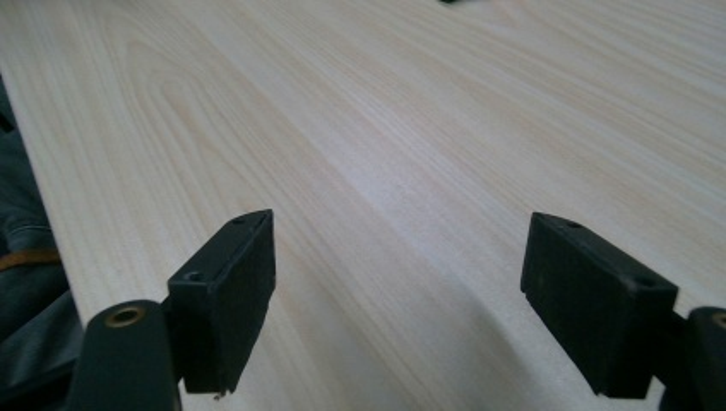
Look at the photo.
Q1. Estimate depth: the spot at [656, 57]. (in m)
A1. roughly 0.174 m

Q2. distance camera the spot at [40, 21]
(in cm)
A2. roughly 24.6 cm

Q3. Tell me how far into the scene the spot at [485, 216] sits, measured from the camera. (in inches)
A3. roughly 5.4 in

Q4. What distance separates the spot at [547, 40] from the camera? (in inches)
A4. roughly 7.4 in

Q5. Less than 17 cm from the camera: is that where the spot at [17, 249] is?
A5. no

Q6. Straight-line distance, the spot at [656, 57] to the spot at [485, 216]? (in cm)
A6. roughly 12.5 cm

